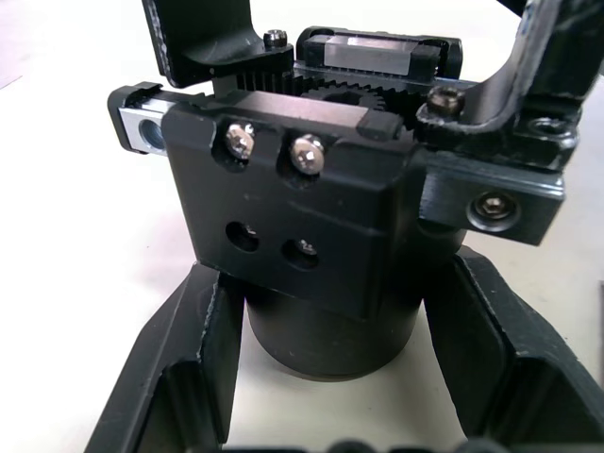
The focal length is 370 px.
- Depth to the point at column 26, row 386, please. No need to be exact.
- Somewhere near 88 mm.
- Depth to the point at column 105, row 257, please. No need to be exact.
- Somewhere near 119 mm.
- Depth to the point at column 98, row 215, please. No need to be exact.
- Somewhere near 135 mm.
- Depth to the point at column 510, row 182, please. No need to be exact.
- Somewhere near 52 mm.
- Depth to the point at column 371, row 54, please. No need to be exact.
- Somewhere near 72 mm.
- Depth to the point at column 287, row 59, please. No need to be exact.
- Somewhere near 73 mm.
- Is the camera more than 50 mm away from the point at column 214, row 251? Return a boolean.
- True
- Give me the direct distance from the point at column 26, row 386 to the point at column 214, row 251. No need to be exact.
- Looks like 65 mm.
